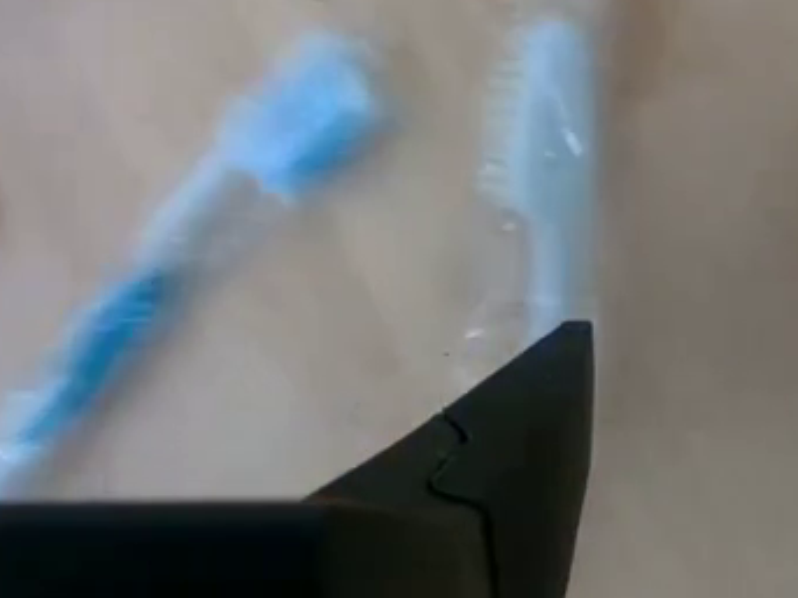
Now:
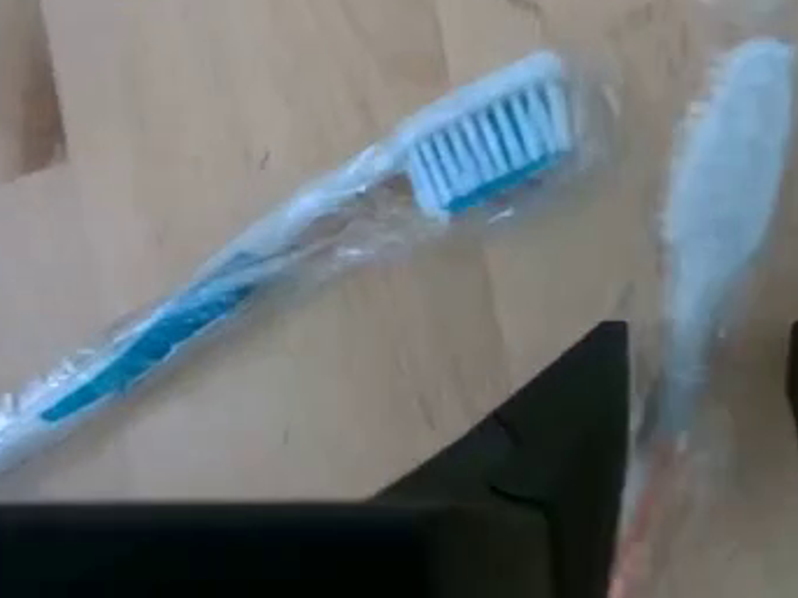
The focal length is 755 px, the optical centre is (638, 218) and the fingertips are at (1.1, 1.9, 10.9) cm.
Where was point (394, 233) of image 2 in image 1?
[258, 218]
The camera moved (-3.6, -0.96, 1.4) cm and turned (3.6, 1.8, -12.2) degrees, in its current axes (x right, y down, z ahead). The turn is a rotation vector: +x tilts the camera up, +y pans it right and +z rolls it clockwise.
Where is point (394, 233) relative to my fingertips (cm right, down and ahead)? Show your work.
Match in image 1: (258, 218)
Lens distortion: small
Corrected for the turn = (258, 218) rotated by (-3.6, -1.8, 12.2) degrees = (232, 181)
Shift in x = 232 - 394 = -162 px
Pixels from centre = 232 - 638 = -406 px
Depth = (focal length × move right - pixels from centre × move ahead) / shift = (755 × (-3.6) - (-406) × 1.4) / (-162) = (-2718 - (-568.4)) / (-162) = -2149.6 / (-162) = 13.3 cm
Right of the camera = (x - centre x) × depth / focal length = (394 - 638) × 13.3 / 755 = -4.3 cm
Down from the camera = (y - centre y) × depth / focal length = (233 - 218) × 13.3 / 755 = 0.3 cm
Offset = (right, down, depth) - fingertips = (-4.3, 0.3, 13.3) - (1.1, 1.9, 10.9) = (-5.4, -1.6, 2.4) cm
Between the fingers? no
